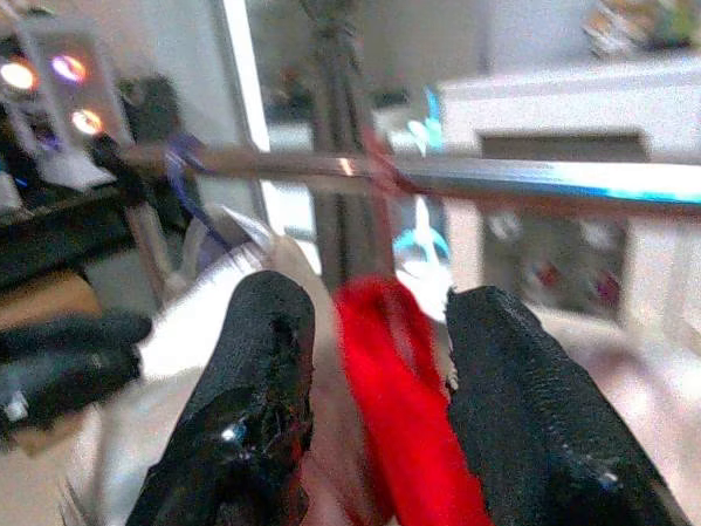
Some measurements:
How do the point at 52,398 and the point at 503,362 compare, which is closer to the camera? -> the point at 503,362
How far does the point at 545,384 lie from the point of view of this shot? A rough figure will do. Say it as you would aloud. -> sixty-six millimetres
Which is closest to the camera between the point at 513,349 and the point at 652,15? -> the point at 513,349
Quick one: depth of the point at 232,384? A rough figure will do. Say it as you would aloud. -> sixty-five millimetres
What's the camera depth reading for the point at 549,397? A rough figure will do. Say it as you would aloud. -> sixty-four millimetres
